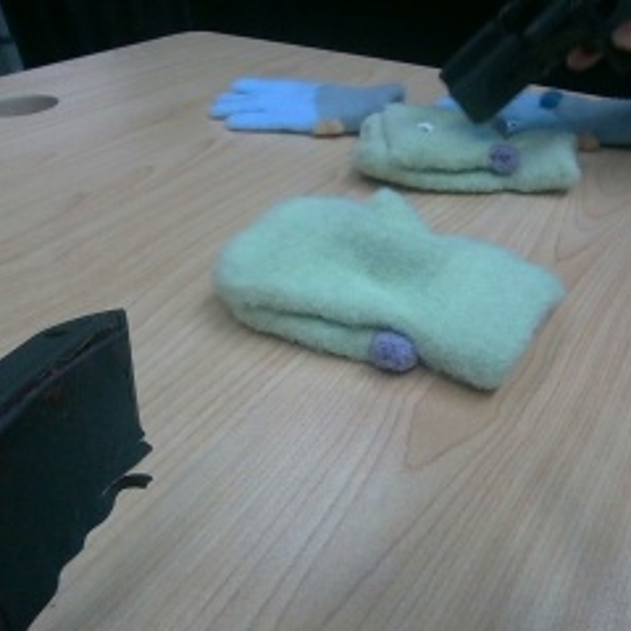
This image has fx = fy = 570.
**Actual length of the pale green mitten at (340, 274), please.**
104 mm

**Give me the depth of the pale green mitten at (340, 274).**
191 mm

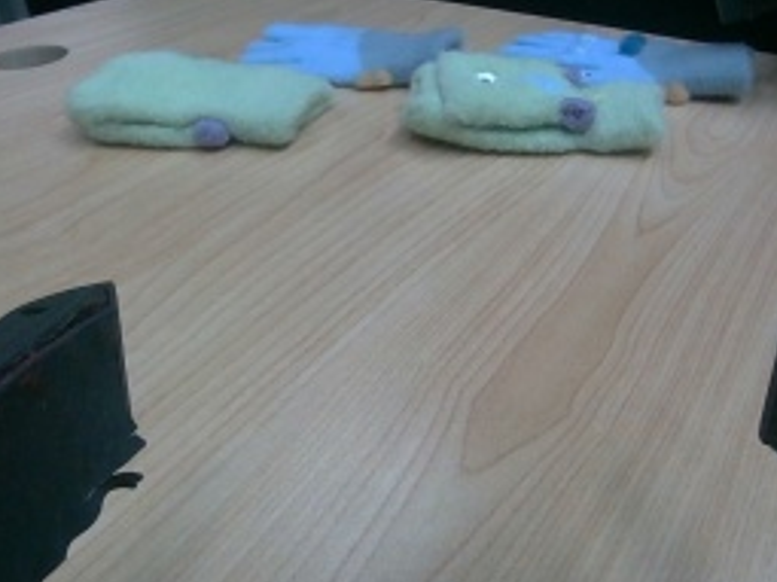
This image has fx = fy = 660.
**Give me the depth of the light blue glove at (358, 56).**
364 mm

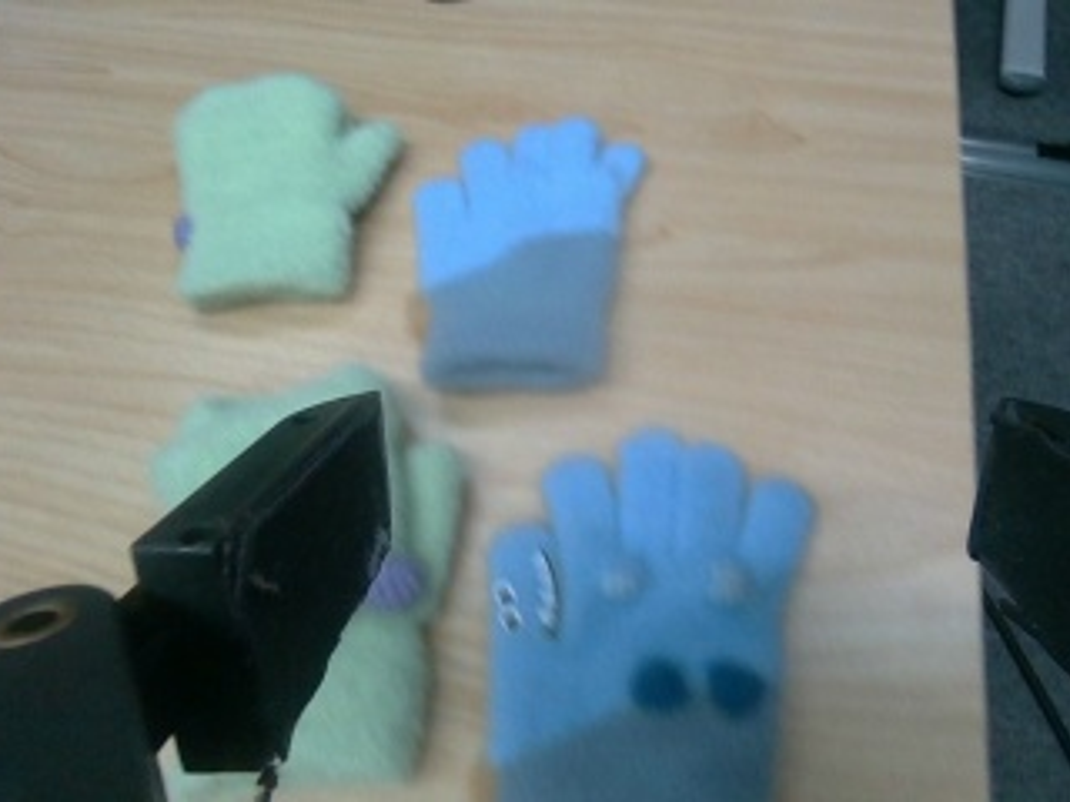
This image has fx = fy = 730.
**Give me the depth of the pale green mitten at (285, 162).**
269 mm

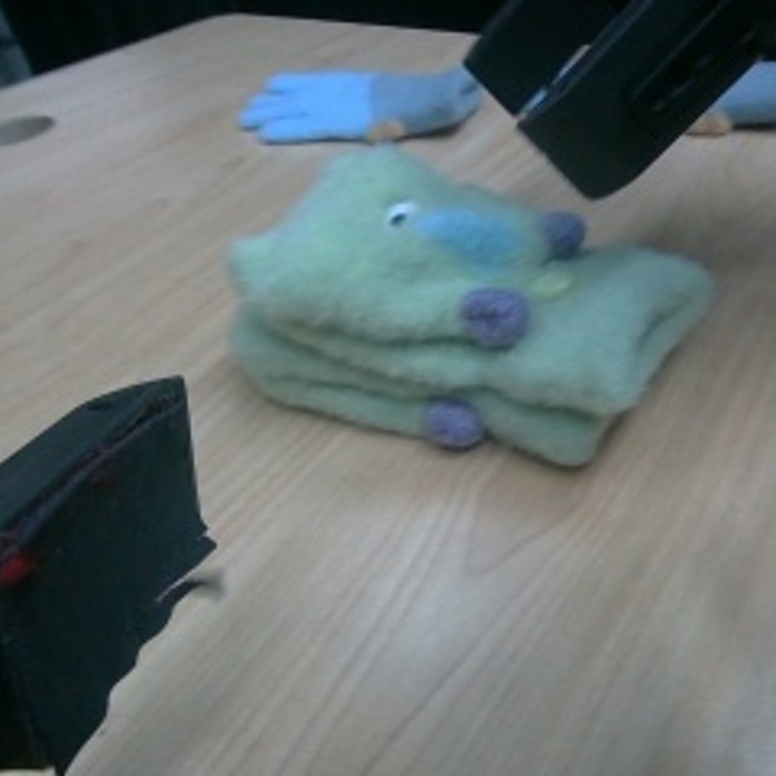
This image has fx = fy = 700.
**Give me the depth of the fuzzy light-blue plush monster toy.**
165 mm

